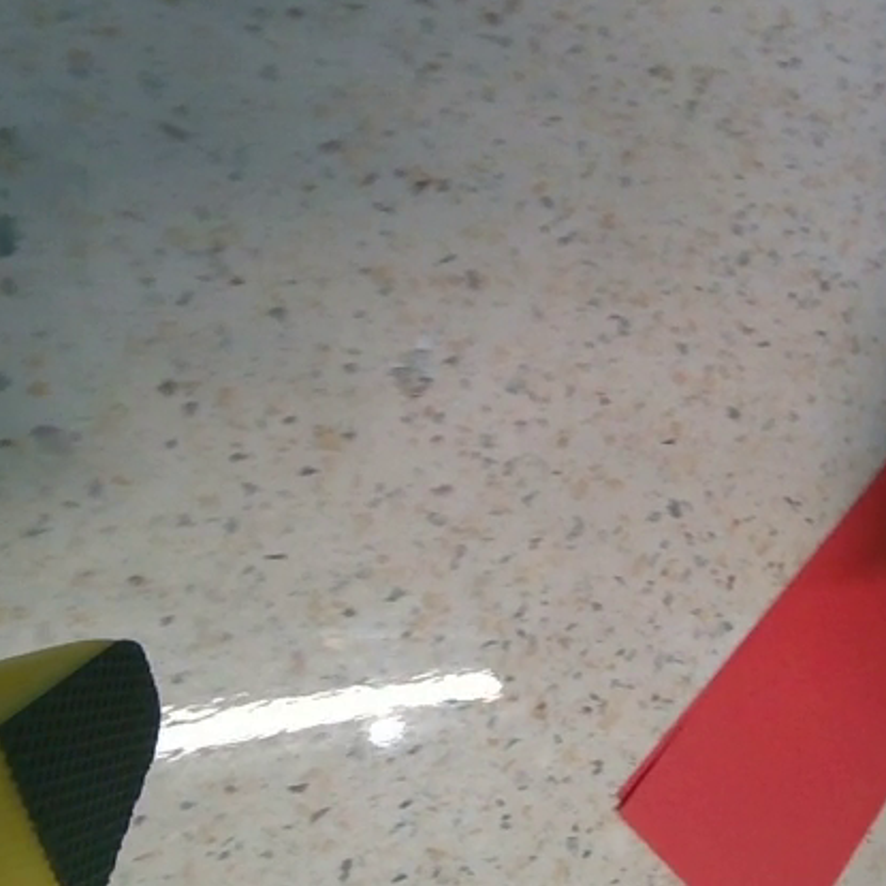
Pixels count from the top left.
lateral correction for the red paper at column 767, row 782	right
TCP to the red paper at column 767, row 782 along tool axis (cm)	8.3
